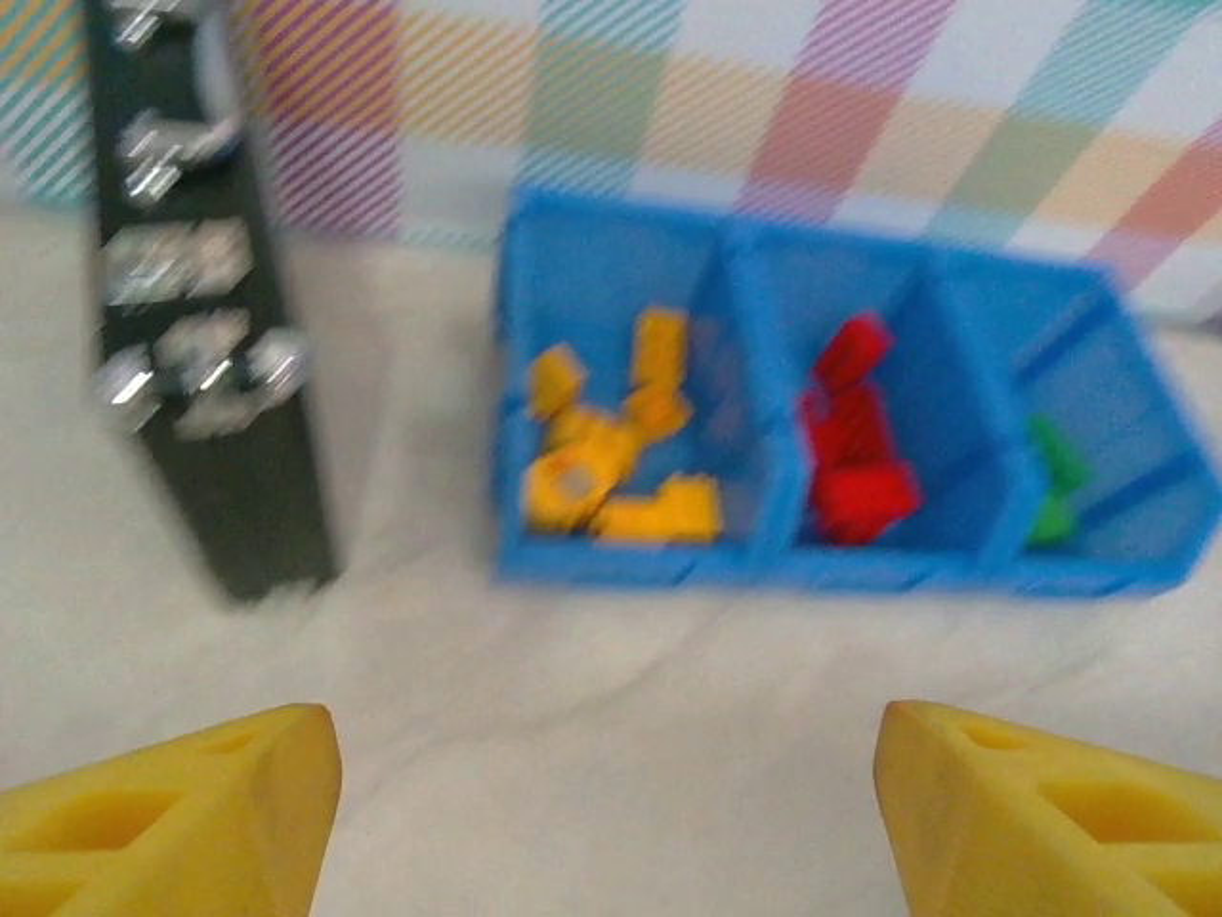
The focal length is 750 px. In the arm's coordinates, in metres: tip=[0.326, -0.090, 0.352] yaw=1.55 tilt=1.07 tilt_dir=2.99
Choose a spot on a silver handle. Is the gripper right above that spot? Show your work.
Silver handle: at (212, 383)
Spot straight below the gripper: (442, 914)
Error right in the picture ≈ -0.103 m
Error up in the picture ≈ 0.136 m
Picture right, in the arm's axes = (cos(yaw), sin(yaw)) = (cos(1.55), sin(1.55)) = (0.021, 1.000)
Picture up, in the arm's axes = (-sin(yaw), cos(yaw)) = (-1.000, 0.021)
Move = error right × picture right + error up × picture up = -0.103 × (0.021, 1.000) + 0.136 × (-1.000, 0.021) = (-0.138, -0.100) m
New position = tip + move = (0.326, -0.090) + (-0.138, -0.100) = (0.188, -0.190) m
Distance to move = √((-0.138)² + (-0.100)²) = 0.170 m
Lined up (within 0.02 m)? 0.170 ≥ 0.02, so no
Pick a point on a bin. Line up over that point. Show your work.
Bin: at (631, 562)
Spot straight below the gripper: (442, 914)
Error right in the picture ≈ 0.082 m
Error up in the picture ≈ 0.168 m
Picture right, in the arm's axes = (cos(yaw), sin(yaw)) = (cos(1.55), sin(1.55)) = (0.021, 1.000)
Picture up, in the arm's axes = (-sin(yaw), cos(yaw)) = (-1.000, 0.021)
Move = error right × picture right + error up × picture up = 0.082 × (0.021, 1.000) + 0.168 × (-1.000, 0.021) = (-0.166, 0.086) m
New position = tip + move = (0.326, -0.090) + (-0.166, 0.086) = (0.160, -0.004) m
Distance to move = √((-0.166)² + 0.086²) = 0.187 m
Lined up to begin with (within 0.02 m)? 0.187 ≥ 0.02, so no
